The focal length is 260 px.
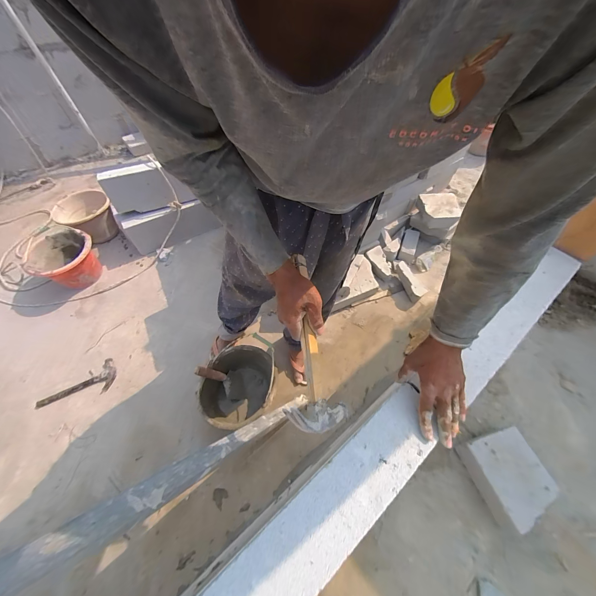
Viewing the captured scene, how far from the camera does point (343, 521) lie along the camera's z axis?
1.257 feet

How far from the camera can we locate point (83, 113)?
77.07 inches

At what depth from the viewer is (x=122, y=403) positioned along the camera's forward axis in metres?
1.08

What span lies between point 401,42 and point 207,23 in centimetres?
12.0

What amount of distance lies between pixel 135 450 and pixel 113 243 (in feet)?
3.85

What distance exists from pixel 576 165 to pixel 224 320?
1025 millimetres

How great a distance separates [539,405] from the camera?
107.7 cm

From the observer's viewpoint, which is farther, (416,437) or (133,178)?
(133,178)

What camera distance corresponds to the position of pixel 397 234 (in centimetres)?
156.2

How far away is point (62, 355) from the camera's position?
3.913 feet

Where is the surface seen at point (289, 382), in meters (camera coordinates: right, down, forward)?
(-0.037, 0.365, 1.118)

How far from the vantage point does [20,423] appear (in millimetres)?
1014

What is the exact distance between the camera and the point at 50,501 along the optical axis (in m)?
0.89

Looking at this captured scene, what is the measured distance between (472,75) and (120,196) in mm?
1517

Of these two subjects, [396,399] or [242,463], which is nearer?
[396,399]

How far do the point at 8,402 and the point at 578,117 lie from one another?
1.73m

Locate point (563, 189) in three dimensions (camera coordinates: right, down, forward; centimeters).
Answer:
(24.4, -10.0, 23.9)

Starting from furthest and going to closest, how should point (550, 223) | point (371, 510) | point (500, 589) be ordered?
point (500, 589) → point (371, 510) → point (550, 223)

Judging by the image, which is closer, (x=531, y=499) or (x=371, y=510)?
(x=371, y=510)

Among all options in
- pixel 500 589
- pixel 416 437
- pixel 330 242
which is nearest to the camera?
pixel 416 437

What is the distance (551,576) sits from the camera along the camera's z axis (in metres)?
0.82

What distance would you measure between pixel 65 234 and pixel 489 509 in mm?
2230

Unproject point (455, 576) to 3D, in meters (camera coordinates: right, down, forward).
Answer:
(0.483, 0.855, 0.799)
